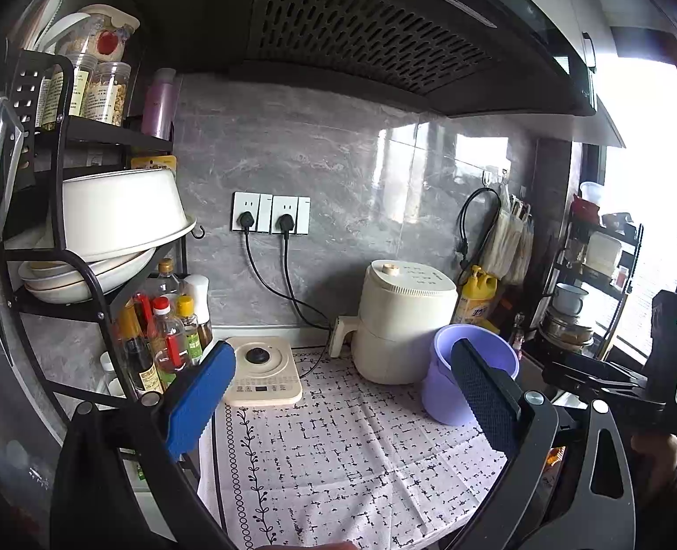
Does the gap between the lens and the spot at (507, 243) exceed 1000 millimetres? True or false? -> False.
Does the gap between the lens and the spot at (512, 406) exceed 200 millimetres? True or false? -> False.
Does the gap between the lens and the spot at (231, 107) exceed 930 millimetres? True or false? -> False.
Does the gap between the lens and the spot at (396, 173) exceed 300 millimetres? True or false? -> True.
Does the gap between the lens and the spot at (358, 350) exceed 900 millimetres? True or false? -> False.
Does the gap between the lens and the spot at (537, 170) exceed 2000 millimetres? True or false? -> False.
